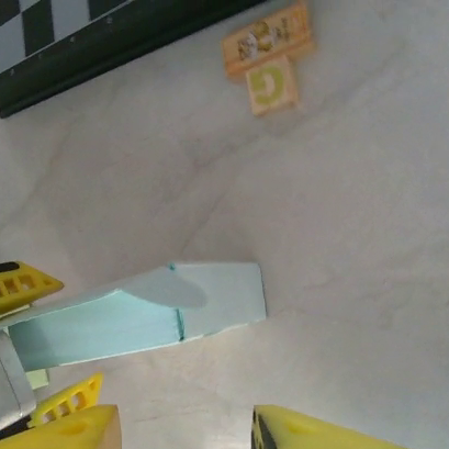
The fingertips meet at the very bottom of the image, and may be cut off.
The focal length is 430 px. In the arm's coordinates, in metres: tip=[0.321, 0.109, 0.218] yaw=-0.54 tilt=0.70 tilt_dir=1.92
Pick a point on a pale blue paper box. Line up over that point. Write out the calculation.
Pale blue paper box: at (152, 318)
Spot straight below the gripper: (369, 307)
Offset right in the image ~ -0.088 m
Offset up in the image ~ 0.001 m
Image right, in the arm's axes = (cos(yaw), sin(yaw)) = (cos(-0.54), sin(-0.54)) = (0.858, -0.514)
Image up, in the arm's axes = (-sin(yaw), cos(yaw)) = (0.514, 0.858)
Move = offset right * image right + offset up * image up = -0.088 * (0.858, -0.514) + 0.001 * (0.514, 0.858) = (-0.075, 0.046) m
Goal = tip + move = (0.321, 0.109) + (-0.075, 0.046) = (0.246, 0.155) m
Distance to move = sqrt((-0.075)**2 + 0.046**2) = 0.088 m
Lined up already (within 0.02 m)? 0.088 >= 0.02, so no
